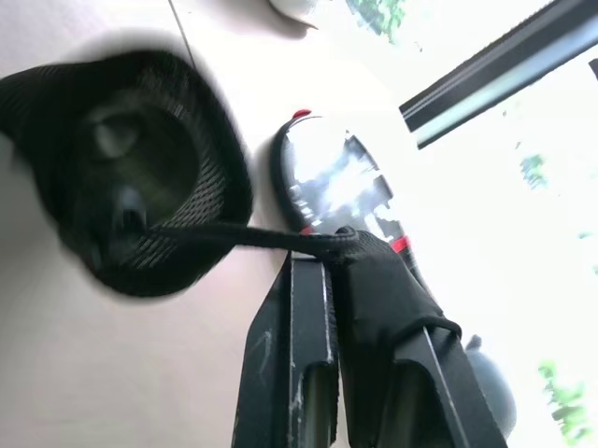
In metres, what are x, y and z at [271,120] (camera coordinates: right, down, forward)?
(-0.020, -0.095, 0.343)

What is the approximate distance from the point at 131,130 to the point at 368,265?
0.112 m

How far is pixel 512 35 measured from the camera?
646 mm

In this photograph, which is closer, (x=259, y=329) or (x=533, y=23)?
(x=259, y=329)

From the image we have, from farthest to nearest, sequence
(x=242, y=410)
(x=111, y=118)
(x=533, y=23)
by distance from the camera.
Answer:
(x=533, y=23), (x=111, y=118), (x=242, y=410)

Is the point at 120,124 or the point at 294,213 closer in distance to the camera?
the point at 120,124

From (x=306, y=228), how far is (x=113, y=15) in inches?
8.07

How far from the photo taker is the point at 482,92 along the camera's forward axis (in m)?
0.720

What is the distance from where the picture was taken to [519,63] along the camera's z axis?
65.3 centimetres

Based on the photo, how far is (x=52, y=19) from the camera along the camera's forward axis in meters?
0.220

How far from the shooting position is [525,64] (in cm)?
64.9

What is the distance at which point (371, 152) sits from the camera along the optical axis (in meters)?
0.461

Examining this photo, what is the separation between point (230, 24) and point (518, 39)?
0.554m

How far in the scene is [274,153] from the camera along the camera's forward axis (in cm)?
31.8

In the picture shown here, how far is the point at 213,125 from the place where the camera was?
0.143 meters

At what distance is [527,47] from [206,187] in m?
0.717

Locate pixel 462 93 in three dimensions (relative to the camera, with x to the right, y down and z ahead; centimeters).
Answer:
(34.2, -26.1, 73.8)
